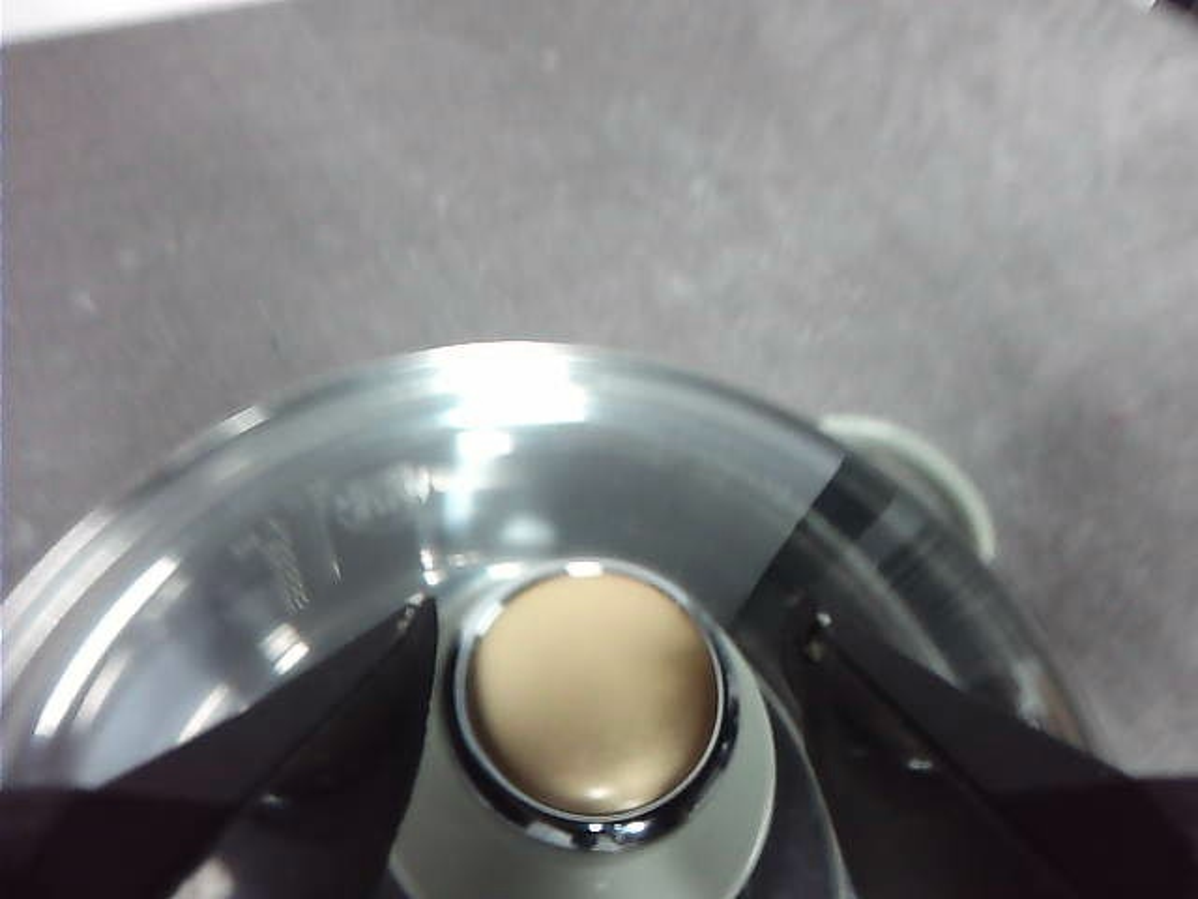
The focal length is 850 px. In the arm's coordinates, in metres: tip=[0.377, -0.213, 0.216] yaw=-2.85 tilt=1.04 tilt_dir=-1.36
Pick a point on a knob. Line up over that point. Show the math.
Knob: pixel (594, 693)
Going straight down, the gripper lands at: (611, 629)
Gap right in the picture ≈ -0.002 m
Gap up in the picture ≈ -0.010 m
Picture right, in the arm's axes = (cos(yaw), sin(yaw)) = (cos(-2.85), sin(-2.85)) = (-0.958, -0.287)
Picture up, in the arm's axes = (-sin(yaw), cos(yaw)) = (0.287, -0.958)
Move = gap right × picture right + gap up × picture up = -0.002 × (-0.958, -0.287) + (-0.010) × (0.287, -0.958) = (-0.001, 0.010) m
New position = tip + move = (0.377, -0.213) + (-0.001, 0.010) = (0.376, -0.203) m
Distance to move = √((-0.001)² + 0.010²) = 0.010 m
Already lined up (within 0.02 m)? 0.010 < 0.02, so yes
